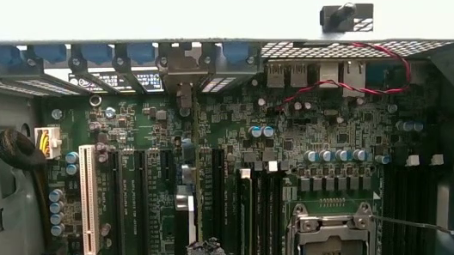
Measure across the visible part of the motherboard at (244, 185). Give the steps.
True size ≈ 27.6 cm
Edges: (48, 181), (385, 189)
Size in pixels = √((385 - 48)² + (189 - 181)²) = 337 px
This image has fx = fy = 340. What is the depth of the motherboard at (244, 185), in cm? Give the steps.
Depth = focal length × true size / size in pixels = 340 × 27.6 / 337 = 27.8 cm
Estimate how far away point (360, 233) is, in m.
0.28
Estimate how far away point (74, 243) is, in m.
0.27
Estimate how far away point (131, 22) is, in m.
0.12
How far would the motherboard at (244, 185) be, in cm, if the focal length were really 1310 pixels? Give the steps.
Depth = focal length × true size / size in pixels = 1310 × 27.6 / 337 = 107.3 cm
